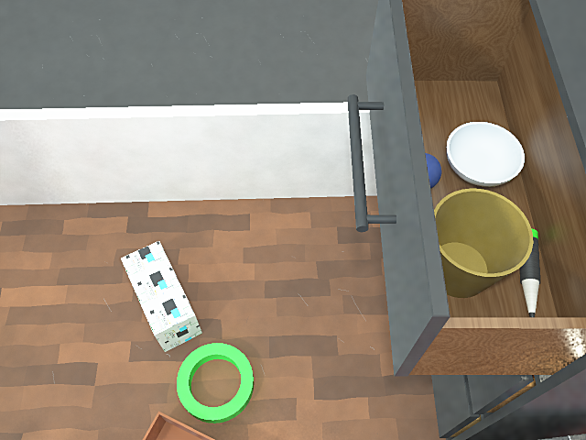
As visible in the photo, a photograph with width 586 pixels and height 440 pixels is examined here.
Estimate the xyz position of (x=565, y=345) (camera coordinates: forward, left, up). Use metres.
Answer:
(0.423, -0.208, -0.095)

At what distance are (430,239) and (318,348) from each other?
50.0 centimetres

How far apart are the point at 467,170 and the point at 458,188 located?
0.03 metres

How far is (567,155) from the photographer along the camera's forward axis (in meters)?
0.50

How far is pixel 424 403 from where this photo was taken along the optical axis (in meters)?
0.81

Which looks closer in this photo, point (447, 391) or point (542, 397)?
point (542, 397)

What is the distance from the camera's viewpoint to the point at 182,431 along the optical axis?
78.7 centimetres

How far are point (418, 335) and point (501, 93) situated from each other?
1.257 feet

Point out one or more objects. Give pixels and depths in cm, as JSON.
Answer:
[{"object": "box", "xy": [161, 296], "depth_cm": 80.8}, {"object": "cup", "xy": [480, 240], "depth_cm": 54.1}]

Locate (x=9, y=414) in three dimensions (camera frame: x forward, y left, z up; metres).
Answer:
(0.799, 0.409, -0.281)

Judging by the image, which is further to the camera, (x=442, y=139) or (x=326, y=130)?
(x=326, y=130)

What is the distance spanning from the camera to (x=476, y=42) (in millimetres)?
622

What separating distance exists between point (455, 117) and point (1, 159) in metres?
0.68

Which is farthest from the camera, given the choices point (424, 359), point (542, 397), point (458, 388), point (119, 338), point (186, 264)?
point (186, 264)

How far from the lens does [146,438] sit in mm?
737

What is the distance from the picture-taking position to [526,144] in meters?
0.59

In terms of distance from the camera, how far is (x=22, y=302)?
2.909ft

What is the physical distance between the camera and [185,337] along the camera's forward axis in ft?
2.77
